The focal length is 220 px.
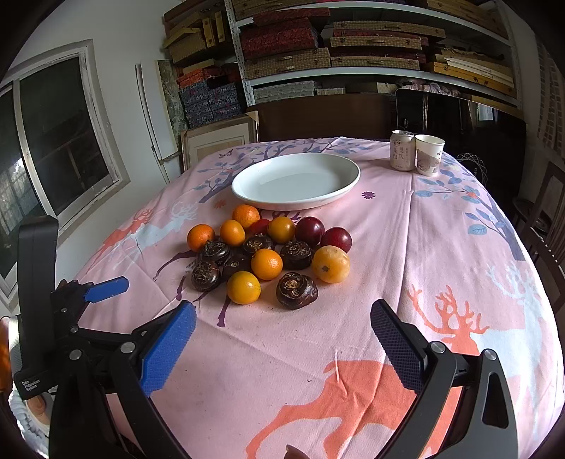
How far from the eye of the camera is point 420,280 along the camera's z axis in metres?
0.21

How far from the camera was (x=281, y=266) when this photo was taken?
0.832 feet

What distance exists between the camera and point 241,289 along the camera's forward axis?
0.22 m

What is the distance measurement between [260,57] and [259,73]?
12.1 cm

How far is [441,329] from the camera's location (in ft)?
0.53

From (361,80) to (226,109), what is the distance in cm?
95.7

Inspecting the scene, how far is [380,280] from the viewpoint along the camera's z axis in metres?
0.23

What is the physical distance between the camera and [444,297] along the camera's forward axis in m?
0.19

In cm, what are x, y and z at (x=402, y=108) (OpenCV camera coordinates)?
(63.7, -71.0, 88.0)

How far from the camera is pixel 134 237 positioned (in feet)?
1.29

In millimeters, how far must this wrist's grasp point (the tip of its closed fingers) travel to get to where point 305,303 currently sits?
96

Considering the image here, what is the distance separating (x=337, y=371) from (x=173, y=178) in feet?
5.72

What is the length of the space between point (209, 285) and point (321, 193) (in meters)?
0.26

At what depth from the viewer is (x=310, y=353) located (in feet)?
0.57

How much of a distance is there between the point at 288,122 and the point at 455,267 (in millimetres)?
1281

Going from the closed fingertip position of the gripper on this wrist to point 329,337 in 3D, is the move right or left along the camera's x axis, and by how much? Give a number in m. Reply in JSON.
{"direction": "right", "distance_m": 0.041}

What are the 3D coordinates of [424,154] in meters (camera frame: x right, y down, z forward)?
(0.307, -0.188, 0.374)

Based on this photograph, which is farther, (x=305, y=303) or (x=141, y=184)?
(x=141, y=184)

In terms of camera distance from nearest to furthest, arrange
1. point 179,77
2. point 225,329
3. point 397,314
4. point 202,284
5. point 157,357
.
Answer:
1. point 157,357
2. point 397,314
3. point 225,329
4. point 202,284
5. point 179,77

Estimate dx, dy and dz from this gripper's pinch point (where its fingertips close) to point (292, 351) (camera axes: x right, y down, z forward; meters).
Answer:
(0.006, 0.064, 0.051)

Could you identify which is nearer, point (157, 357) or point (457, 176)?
point (157, 357)

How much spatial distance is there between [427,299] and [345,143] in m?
0.57

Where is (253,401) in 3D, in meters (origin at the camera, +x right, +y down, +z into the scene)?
(-0.025, 0.134, 0.143)

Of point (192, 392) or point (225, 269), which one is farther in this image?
point (225, 269)

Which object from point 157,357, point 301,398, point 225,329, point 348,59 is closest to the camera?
point 157,357

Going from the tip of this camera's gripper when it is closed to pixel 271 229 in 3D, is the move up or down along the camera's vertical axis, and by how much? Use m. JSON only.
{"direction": "up", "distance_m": 0.052}

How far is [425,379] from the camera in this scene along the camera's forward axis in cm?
5.5
